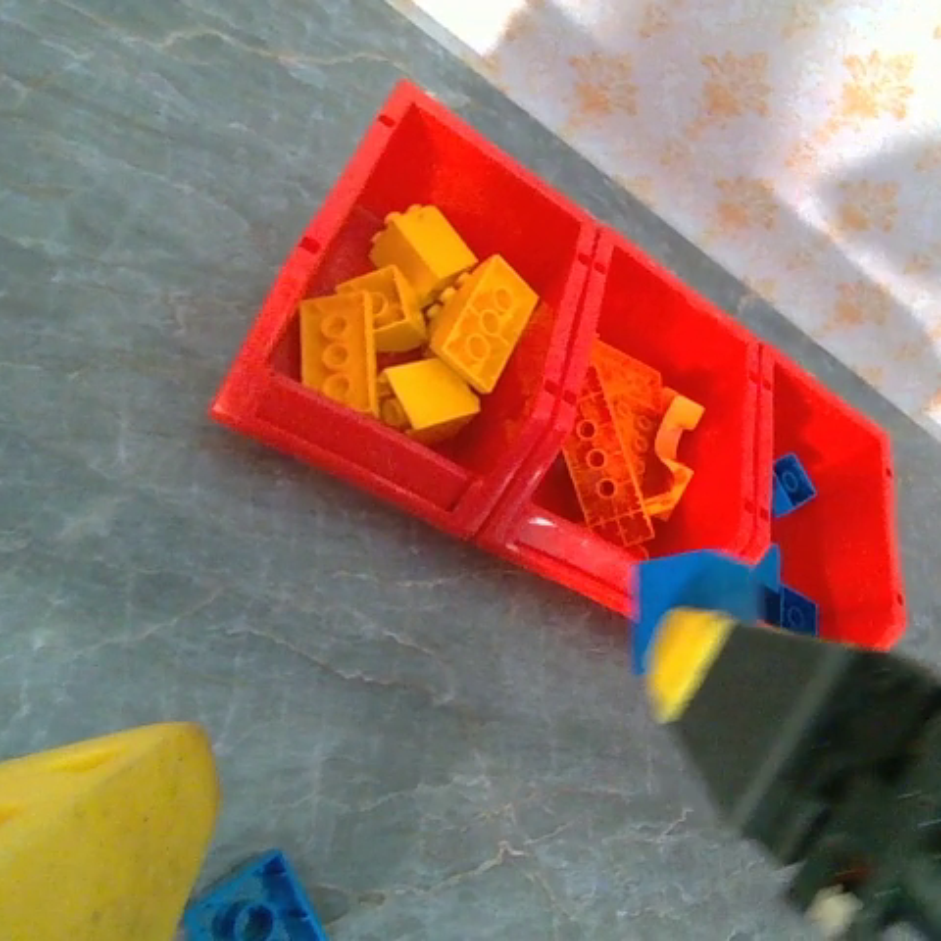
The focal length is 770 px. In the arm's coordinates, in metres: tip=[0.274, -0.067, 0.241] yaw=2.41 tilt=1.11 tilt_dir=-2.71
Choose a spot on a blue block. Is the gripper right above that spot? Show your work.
Blue block: at (259, 902)
Going straight down, the gripper lands at: (171, 853)
Error right in the picture: about 0.025 m
Error up in the picture: about -0.014 m
Picture right, in the arm's axes = (cos(yaw), sin(yaw)) = (cos(2.41), sin(2.41)) = (-0.744, 0.668)
Picture up, in the arm's axes = (-sin(yaw), cos(yaw)) = (-0.668, -0.744)
Move = error right * picture right + error up * picture up = 0.025 * (-0.744, 0.668) + (-0.014) * (-0.668, -0.744) = (-0.009, 0.027) m
New position = tip + move = (0.274, -0.067) + (-0.009, 0.027) = (0.265, -0.040) m
Distance to move = sqrt((-0.009)^2 + 0.027^2) = 0.028 m
Lined up (within 0.02 m)? 0.028 >= 0.02, so no
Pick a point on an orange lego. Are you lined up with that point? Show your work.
Orange lego: at (481, 314)
Going straight down, the gripper lands at: (171, 853)
Error right in the picture: about 0.069 m
Error up in the picture: about 0.230 m
Picture right, in the arm's axes = (cos(yaw), sin(yaw)) = (cos(2.41), sin(2.41)) = (-0.744, 0.668)
Picture up, in the arm's axes = (-sin(yaw), cos(yaw)) = (-0.668, -0.744)
Move = error right * picture right + error up * picture up = 0.069 * (-0.744, 0.668) + 0.230 * (-0.668, -0.744) = (-0.205, -0.125) m
New position = tip + move = (0.274, -0.067) + (-0.205, -0.125) = (0.069, -0.192) m
Distance to move = sqrt((-0.205)^2 + (-0.125)^2) = 0.240 m
Lined up (within 0.02 m)? 0.240 >= 0.02, so no
